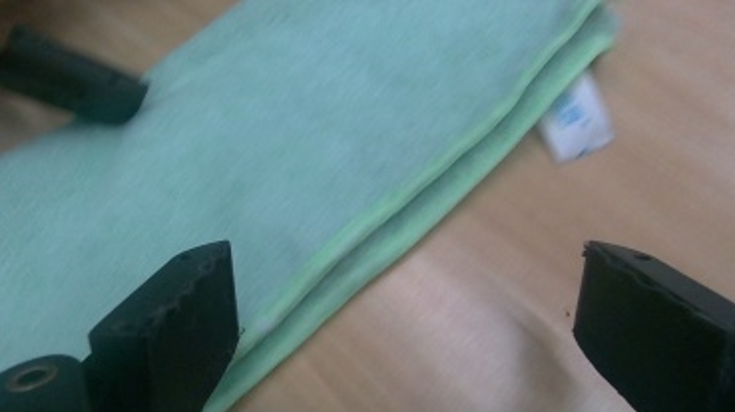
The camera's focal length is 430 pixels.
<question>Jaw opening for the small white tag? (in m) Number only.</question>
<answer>0.022</answer>
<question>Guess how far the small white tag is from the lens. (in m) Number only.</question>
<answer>0.143</answer>
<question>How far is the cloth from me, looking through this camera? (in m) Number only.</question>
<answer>0.149</answer>
